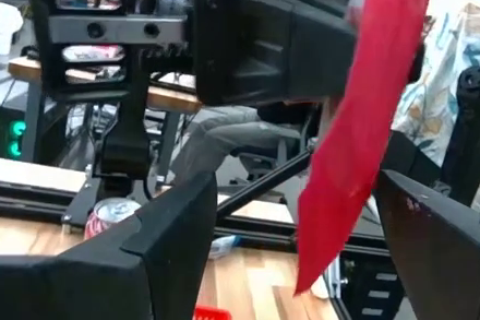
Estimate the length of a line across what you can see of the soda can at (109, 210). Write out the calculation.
Actual size ~ 5.8 cm
Edges: (85, 225), (130, 199)
Apparent size = sqrt((130 - 85)**2 + (225 - 199)**2) = 52 px
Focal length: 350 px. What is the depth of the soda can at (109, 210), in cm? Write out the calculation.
Distance = focal length * actual size / apparent size = 350 * 5.8 / 52 = 39.0 cm
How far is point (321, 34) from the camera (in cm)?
11.0
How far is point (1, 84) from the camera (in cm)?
363.3
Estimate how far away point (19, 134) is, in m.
1.928
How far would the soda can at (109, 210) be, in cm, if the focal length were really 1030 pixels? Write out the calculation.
Distance = focal length * actual size / apparent size = 1030 * 5.8 / 52 = 114.9 cm
